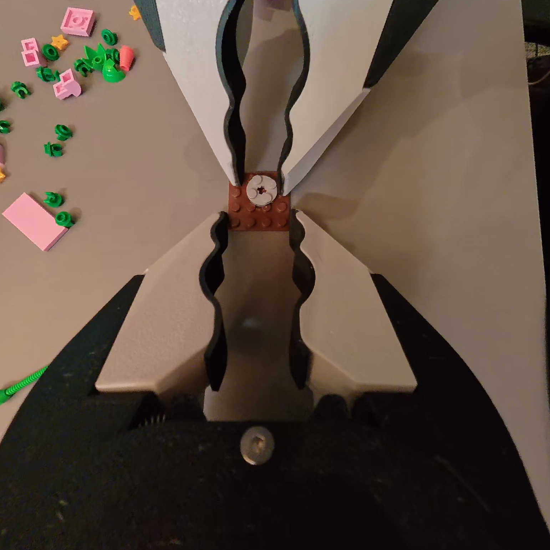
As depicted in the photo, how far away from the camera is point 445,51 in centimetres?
16.5

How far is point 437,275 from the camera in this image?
15.1cm

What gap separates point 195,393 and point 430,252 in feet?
0.438

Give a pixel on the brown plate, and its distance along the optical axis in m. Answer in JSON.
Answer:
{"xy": [259, 222], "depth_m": 0.148}

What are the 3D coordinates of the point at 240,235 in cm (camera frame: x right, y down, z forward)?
(-1.9, -2.2, 15.0)

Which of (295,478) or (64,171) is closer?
(295,478)

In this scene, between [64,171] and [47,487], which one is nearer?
[47,487]

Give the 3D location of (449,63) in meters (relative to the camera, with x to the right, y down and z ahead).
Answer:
(0.103, -0.127, 0.164)

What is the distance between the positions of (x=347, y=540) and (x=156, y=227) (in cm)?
14.2

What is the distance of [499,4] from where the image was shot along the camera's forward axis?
170mm

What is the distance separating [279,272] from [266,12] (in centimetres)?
16.4

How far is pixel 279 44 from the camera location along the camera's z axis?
0.163 m

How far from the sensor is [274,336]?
0.475ft

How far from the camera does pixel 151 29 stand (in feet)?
0.269

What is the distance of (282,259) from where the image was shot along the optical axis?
0.489 feet

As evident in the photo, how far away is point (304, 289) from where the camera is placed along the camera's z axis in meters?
0.107

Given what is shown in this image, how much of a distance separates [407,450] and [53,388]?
72 millimetres
